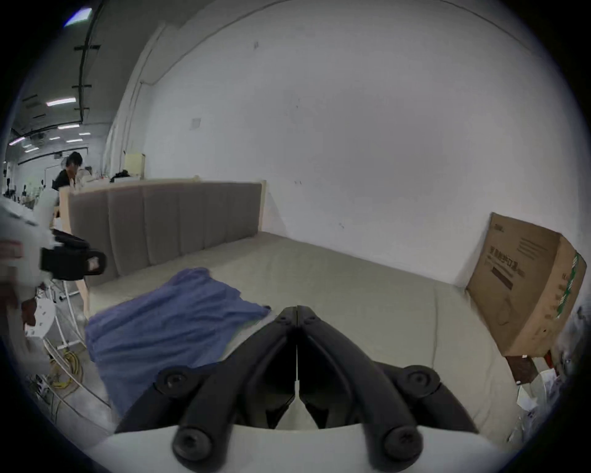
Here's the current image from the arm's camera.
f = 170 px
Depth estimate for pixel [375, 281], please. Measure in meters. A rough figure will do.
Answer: 0.75 meters
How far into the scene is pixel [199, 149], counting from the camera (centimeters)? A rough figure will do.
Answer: 150 centimeters
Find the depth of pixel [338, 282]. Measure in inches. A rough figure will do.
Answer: 28 inches
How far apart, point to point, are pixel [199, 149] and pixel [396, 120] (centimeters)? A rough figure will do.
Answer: 177 centimeters
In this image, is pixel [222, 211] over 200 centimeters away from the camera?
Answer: no
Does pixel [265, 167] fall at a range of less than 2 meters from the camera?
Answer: yes
